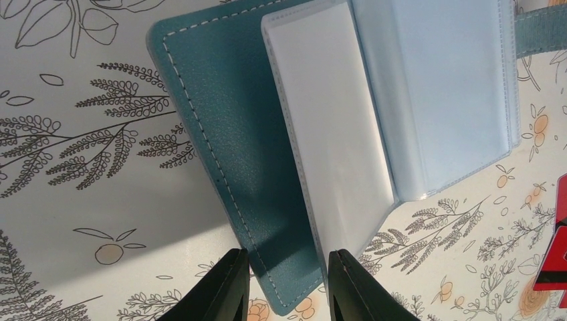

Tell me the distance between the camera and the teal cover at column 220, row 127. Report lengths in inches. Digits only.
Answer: 3.4
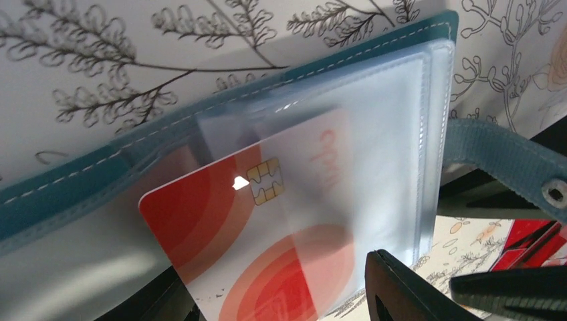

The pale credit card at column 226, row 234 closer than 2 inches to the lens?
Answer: nope
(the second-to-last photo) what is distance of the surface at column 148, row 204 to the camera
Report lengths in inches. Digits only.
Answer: 4.0
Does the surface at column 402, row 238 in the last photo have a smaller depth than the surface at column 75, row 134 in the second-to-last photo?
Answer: nope
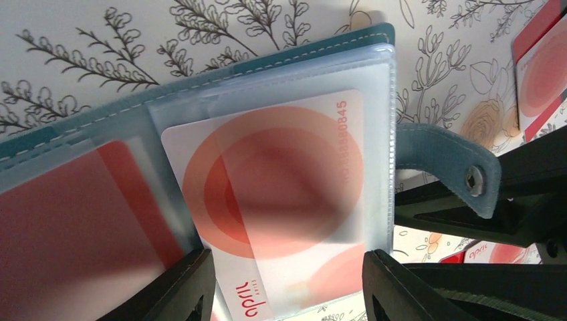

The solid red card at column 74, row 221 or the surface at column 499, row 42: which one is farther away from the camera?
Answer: surface at column 499, row 42
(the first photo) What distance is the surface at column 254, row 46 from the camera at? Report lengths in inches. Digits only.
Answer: 3.5
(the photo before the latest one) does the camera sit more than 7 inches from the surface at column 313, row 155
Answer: nope
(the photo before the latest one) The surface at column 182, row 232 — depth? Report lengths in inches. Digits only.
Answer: 2.5
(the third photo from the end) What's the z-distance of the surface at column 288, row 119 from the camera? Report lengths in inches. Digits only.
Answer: 3.4
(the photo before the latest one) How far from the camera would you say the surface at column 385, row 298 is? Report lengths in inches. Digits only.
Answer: 3.1
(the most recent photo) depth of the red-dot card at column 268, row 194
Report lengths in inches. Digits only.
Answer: 3.4
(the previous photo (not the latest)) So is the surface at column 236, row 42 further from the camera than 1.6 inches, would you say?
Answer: yep
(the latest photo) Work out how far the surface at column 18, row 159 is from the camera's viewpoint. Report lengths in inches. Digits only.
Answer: 2.5
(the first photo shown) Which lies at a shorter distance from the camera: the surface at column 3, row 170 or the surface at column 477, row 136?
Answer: surface at column 3, row 170
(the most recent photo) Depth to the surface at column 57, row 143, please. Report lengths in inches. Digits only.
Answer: 2.6
